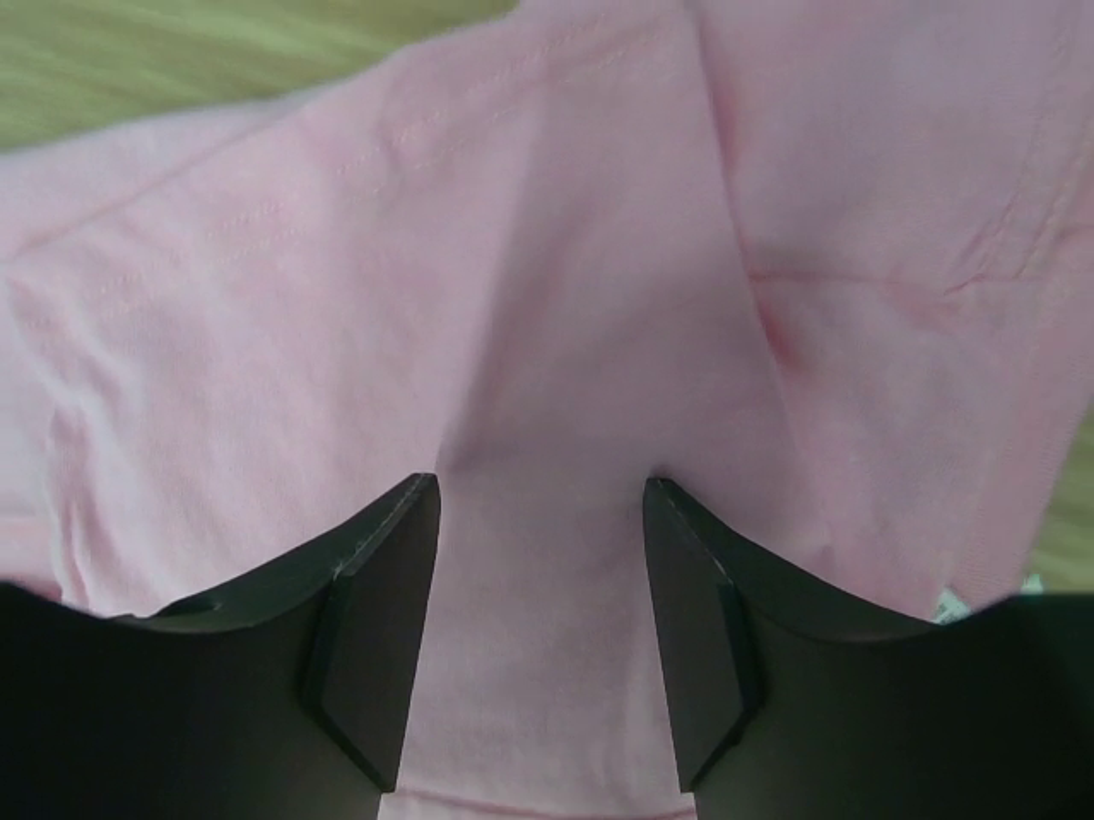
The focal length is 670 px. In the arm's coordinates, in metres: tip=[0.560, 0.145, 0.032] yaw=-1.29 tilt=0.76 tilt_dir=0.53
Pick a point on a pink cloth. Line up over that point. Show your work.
Pink cloth: pixel (754, 251)
Going straight down, the gripper lands at: (545, 481)
Offset right in the picture ≈ 0.044 m
Offset up in the picture ≈ 0.053 m
Picture right, in the arm's axes = (cos(yaw), sin(yaw)) = (cos(-1.29), sin(-1.29)) = (0.277, -0.961)
Picture up, in the arm's axes = (-sin(yaw), cos(yaw)) = (0.961, 0.277)
Move = offset right * picture right + offset up * picture up = 0.044 * (0.277, -0.961) + 0.053 * (0.961, 0.277) = (0.063, -0.028) m
Goal = tip + move = (0.560, 0.145) + (0.063, -0.028) = (0.623, 0.117) m
Distance to move = sqrt(0.063^2 + (-0.028)^2) = 0.069 m
Lined up before moving (within 0.02 m)? 0.069 >= 0.02, so no
